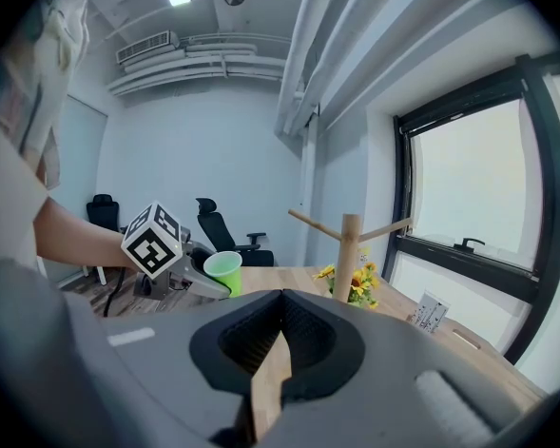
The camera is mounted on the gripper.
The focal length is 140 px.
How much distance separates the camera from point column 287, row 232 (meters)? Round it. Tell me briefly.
Somewhere near 2.0 m.
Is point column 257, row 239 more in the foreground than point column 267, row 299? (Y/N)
N
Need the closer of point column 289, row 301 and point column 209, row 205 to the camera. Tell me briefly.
That's point column 289, row 301.
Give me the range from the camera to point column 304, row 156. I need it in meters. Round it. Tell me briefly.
Depth: 1.5 m.
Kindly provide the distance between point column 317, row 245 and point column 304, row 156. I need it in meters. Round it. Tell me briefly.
Roughly 1.0 m.
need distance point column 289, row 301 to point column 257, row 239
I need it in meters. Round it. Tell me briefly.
Just about 1.9 m.
